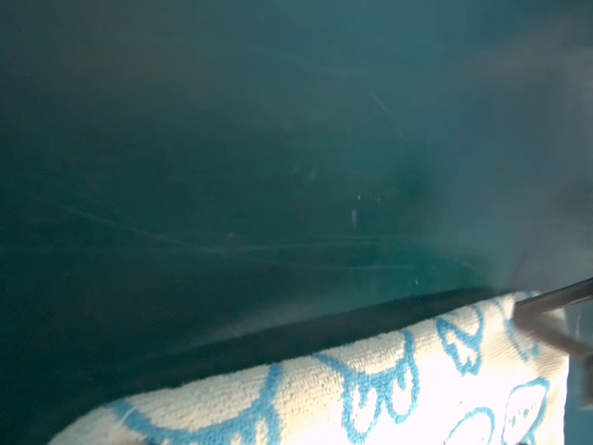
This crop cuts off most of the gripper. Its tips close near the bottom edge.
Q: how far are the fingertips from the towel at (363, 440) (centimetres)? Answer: 4.5 cm.
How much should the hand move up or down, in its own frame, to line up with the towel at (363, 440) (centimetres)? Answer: Down by 3.5 cm.
